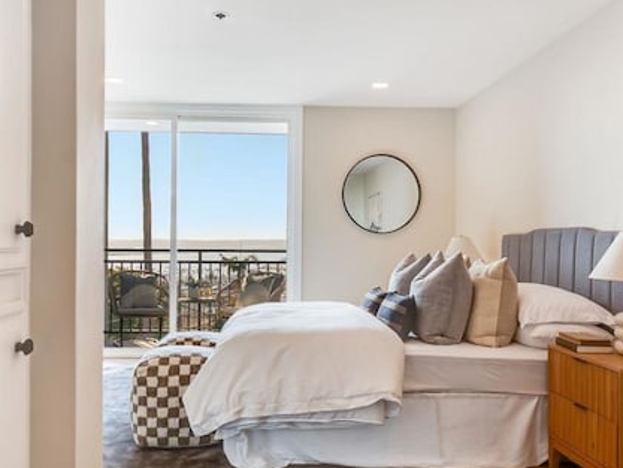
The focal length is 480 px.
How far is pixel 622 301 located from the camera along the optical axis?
8.43ft

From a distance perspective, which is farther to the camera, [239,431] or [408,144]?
[408,144]

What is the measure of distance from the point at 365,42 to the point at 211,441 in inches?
110

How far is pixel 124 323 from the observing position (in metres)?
5.42

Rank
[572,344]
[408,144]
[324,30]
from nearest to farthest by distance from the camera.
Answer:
1. [572,344]
2. [324,30]
3. [408,144]

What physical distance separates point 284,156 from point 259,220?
0.87 m

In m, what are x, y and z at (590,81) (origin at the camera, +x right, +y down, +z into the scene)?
(1.68, -0.91, 3.07)

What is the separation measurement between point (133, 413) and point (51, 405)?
64.8 inches

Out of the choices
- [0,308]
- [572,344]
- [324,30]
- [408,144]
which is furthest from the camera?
[408,144]

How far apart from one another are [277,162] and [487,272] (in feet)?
10.2

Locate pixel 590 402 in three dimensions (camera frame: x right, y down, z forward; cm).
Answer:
(120, 73, 211)

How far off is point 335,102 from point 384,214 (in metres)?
1.25

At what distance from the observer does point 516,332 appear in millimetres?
2729

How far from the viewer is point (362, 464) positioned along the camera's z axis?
2415 mm

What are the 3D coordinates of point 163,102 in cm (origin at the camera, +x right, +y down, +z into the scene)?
(-148, -131, 482)

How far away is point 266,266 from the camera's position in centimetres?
579

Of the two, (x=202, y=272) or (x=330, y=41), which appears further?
(x=202, y=272)

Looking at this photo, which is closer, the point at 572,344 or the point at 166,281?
the point at 572,344

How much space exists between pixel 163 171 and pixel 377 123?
2.30 m

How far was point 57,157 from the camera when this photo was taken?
110 centimetres

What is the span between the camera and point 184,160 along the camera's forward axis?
5208mm

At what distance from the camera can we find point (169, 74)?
13.2ft

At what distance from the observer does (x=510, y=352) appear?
256 centimetres
